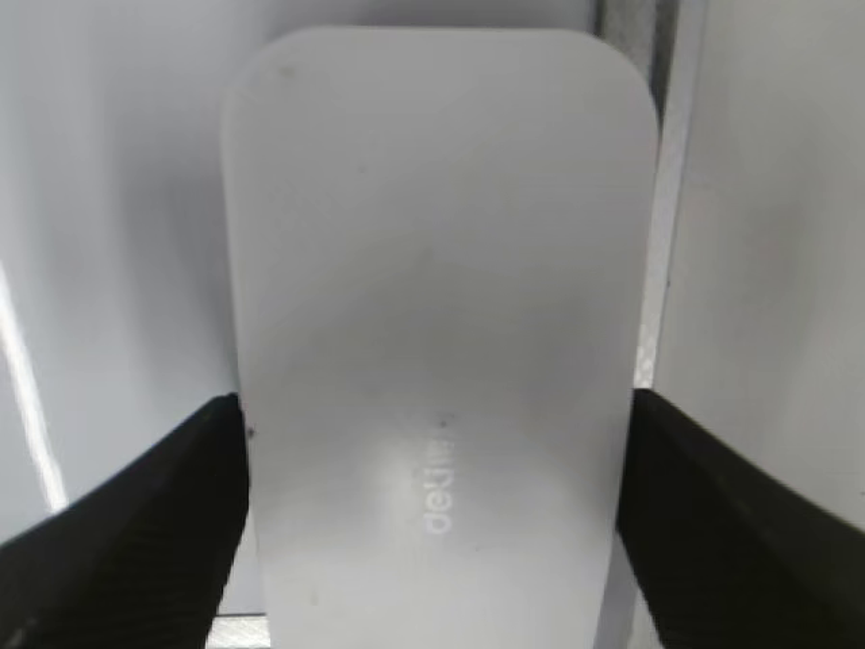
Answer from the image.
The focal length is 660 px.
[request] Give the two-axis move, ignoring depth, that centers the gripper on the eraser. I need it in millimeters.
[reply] 1 mm to the right, 29 mm up.
